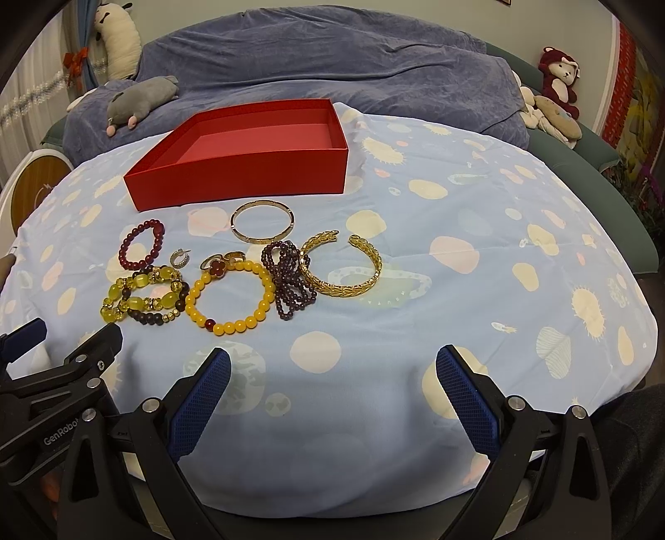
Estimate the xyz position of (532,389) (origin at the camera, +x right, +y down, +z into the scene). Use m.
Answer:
(0.136, 0.075, 0.126)

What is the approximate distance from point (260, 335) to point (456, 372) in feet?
0.369

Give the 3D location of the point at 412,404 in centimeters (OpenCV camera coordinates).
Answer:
(4.4, 7.0, 12.7)

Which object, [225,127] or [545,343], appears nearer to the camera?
[545,343]

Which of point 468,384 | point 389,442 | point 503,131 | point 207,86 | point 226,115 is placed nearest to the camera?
point 468,384

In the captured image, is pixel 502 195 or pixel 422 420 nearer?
pixel 422 420

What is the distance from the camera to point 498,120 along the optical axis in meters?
0.815

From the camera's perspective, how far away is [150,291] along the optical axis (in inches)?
6.57

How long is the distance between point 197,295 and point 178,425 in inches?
4.72

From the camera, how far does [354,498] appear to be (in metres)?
0.094

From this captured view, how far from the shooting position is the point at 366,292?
0.574 ft

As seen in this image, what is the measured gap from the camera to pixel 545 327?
157 mm

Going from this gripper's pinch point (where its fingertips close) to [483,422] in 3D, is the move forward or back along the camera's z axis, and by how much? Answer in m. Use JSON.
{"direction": "back", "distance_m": 0.063}

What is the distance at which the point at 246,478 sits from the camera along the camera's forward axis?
0.320 feet

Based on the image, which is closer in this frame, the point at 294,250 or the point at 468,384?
the point at 468,384

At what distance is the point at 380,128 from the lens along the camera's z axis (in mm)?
400

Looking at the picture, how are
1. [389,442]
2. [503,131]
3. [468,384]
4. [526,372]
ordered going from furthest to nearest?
[503,131]
[526,372]
[389,442]
[468,384]

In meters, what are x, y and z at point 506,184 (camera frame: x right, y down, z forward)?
(0.262, -0.145, 0.308)

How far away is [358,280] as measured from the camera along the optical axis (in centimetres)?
18.2

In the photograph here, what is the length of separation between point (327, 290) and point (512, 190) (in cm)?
32.7

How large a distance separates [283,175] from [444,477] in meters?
0.263

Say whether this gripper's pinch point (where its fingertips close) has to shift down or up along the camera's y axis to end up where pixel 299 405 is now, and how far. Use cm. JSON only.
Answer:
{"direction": "down", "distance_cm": 3.1}

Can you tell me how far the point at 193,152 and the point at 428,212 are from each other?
352 mm

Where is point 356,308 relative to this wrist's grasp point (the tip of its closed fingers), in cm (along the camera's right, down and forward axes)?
(1.4, -1.7, 3.8)

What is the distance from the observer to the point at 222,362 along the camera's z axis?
0.352 ft

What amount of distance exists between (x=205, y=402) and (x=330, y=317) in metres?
0.095

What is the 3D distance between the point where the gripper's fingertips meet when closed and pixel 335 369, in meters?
0.018
